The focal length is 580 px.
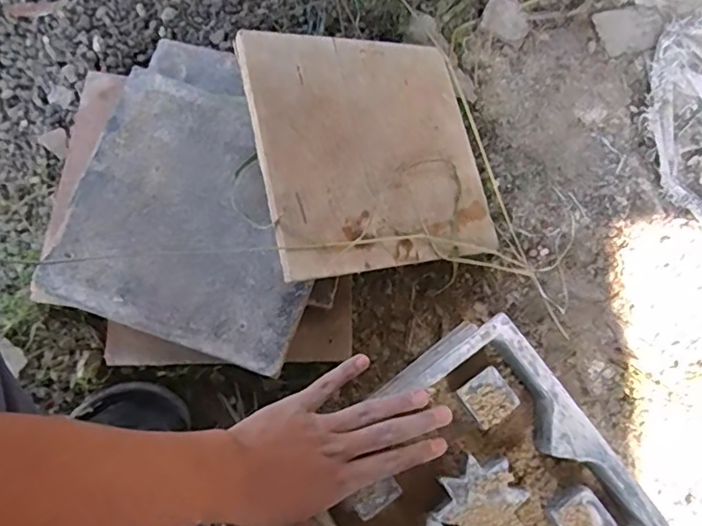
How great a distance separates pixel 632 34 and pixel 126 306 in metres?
0.65

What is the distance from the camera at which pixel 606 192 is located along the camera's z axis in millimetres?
658

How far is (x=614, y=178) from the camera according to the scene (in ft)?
2.17

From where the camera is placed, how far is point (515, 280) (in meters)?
0.64

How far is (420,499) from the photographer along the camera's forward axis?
0.49 metres

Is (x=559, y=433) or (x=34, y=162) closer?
(x=559, y=433)

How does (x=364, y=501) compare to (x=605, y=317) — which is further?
(x=605, y=317)

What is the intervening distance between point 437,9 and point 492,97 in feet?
0.41

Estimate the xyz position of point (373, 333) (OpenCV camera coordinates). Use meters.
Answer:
(0.024, 0.076, 0.616)

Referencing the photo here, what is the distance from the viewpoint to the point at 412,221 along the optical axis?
58.1cm

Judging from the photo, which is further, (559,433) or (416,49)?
(416,49)

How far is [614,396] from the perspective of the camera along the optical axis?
607 millimetres

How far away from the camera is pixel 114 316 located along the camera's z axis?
21.24 inches

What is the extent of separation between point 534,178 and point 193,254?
15.22 inches

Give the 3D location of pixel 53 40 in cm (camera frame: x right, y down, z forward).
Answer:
(-33.7, -25.2, 64.9)

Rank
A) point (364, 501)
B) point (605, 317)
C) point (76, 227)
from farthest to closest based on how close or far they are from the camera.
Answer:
1. point (605, 317)
2. point (76, 227)
3. point (364, 501)

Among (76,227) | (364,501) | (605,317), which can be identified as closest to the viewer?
(364,501)

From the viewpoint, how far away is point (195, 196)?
56.5cm

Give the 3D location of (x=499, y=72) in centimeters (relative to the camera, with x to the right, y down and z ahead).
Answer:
(17.5, -22.5, 68.1)

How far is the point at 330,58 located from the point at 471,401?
356 millimetres

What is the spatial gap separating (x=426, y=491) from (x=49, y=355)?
39.1 cm

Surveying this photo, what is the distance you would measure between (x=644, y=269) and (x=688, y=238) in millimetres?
60

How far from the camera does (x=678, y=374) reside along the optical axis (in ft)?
2.02
